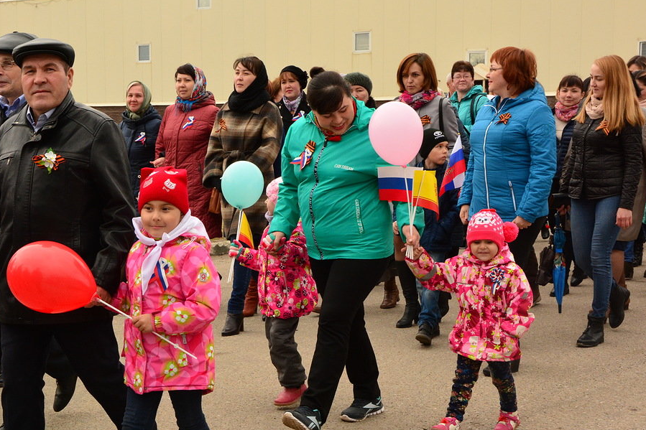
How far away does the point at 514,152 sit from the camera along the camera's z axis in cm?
684

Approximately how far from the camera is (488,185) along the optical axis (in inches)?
276

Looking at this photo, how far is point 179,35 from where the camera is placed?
40077 mm

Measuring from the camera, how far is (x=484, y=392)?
6.20 metres

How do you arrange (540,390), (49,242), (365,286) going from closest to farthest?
(49,242), (365,286), (540,390)

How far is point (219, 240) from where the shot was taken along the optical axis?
14.4 metres

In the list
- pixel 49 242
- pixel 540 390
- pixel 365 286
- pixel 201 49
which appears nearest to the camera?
pixel 49 242

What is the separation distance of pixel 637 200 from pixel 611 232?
0.93 meters

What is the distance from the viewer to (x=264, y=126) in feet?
27.3

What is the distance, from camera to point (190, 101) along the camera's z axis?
30.0 feet

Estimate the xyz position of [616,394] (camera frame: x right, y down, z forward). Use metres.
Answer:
(1.86, 1.14, 6.13)

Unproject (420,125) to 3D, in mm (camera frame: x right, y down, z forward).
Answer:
(536, -493, 5322)

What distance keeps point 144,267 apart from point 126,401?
27.6 inches

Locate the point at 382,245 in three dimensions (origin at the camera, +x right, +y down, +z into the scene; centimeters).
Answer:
(33, 17, 525)

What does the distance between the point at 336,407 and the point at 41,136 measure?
2676mm

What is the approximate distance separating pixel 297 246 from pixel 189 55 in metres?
35.2

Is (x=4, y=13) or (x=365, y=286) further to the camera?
(x=4, y=13)

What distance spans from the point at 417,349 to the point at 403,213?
254 centimetres

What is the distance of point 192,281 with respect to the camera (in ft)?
13.2

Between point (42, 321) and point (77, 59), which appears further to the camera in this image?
point (77, 59)

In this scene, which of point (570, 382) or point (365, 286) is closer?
point (365, 286)

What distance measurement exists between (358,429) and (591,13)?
2948cm

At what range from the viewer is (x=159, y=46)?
134ft
